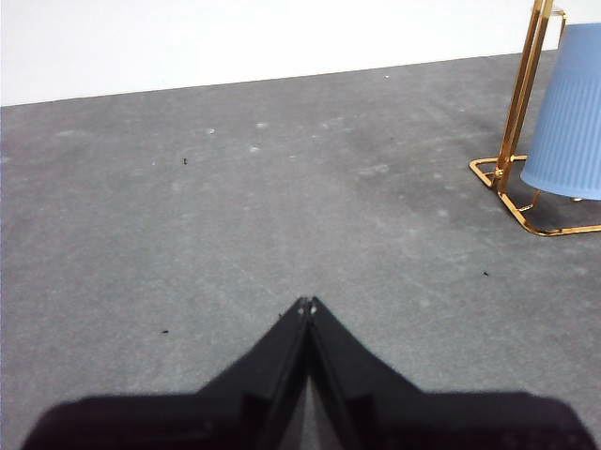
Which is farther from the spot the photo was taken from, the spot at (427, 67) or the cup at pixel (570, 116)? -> the spot at (427, 67)
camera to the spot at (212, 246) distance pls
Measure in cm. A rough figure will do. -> approx. 34cm
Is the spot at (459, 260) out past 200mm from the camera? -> yes
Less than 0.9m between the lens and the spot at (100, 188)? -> yes
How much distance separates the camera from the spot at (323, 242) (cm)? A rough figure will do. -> approx. 34cm
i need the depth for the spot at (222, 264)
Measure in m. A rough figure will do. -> approx. 0.32m
